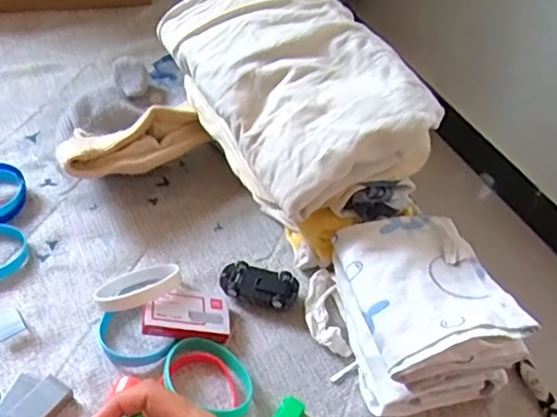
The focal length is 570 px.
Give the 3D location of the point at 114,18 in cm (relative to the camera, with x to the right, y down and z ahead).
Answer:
(-22.4, -26.0, 77.1)

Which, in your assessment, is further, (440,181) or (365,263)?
(440,181)

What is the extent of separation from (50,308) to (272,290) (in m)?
0.186

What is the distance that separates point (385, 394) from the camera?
1.360ft

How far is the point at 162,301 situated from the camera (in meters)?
0.441

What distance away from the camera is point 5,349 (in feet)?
1.399

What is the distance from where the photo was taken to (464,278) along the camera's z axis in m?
0.420

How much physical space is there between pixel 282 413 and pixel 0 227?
0.300 metres

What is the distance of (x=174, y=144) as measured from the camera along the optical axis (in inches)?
21.08

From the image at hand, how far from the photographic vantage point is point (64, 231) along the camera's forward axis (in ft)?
1.686

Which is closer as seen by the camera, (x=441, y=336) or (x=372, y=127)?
(x=441, y=336)

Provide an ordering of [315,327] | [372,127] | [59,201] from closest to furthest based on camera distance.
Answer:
[372,127], [315,327], [59,201]

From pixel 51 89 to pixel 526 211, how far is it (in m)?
0.957

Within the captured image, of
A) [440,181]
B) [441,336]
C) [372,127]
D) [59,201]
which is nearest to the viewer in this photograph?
[441,336]

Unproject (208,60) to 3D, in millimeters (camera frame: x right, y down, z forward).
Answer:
(-61, -126, 490)

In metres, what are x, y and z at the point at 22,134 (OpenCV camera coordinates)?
(-0.277, -0.080, 0.597)

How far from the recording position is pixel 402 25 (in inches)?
54.06

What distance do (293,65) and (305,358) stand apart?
0.233 metres

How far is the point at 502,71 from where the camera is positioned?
40.57 inches

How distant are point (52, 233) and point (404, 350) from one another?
1.075 ft

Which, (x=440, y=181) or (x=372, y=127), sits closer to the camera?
(x=372, y=127)

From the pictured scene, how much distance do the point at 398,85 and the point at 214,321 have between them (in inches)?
9.01

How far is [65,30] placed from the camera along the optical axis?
0.743 m
